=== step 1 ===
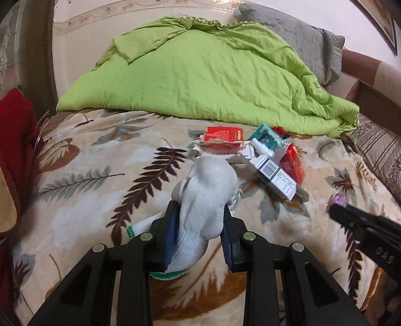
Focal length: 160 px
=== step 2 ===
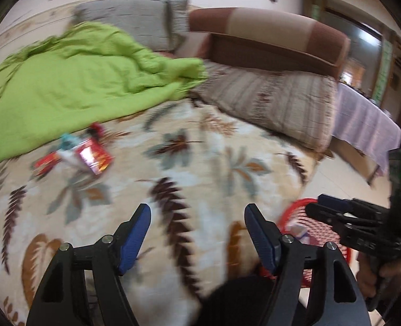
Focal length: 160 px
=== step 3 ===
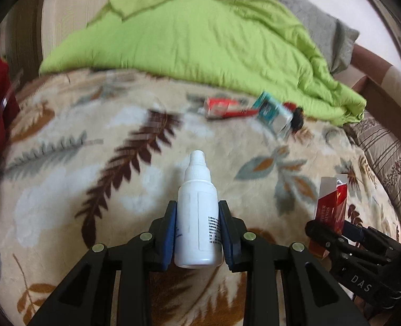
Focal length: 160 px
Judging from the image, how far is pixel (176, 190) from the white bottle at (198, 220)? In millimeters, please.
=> 72mm
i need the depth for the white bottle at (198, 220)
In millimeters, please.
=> 94mm
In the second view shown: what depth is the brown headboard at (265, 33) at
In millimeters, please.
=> 507mm
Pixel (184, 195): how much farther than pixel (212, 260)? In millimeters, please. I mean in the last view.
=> 28mm
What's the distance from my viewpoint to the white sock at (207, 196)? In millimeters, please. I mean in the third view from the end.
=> 92mm
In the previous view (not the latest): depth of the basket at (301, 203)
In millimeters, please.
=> 287mm
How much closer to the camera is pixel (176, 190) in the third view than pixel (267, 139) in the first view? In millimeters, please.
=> 145mm
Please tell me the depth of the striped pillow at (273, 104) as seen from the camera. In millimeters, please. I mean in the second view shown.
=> 498mm
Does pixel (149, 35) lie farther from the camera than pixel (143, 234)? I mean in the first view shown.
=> yes
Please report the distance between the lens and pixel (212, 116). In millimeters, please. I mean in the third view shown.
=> 266mm
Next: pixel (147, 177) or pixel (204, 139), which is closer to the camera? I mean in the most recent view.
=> pixel (147, 177)
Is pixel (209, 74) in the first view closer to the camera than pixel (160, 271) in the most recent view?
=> no
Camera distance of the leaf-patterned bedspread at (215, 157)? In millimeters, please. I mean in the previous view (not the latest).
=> 371mm
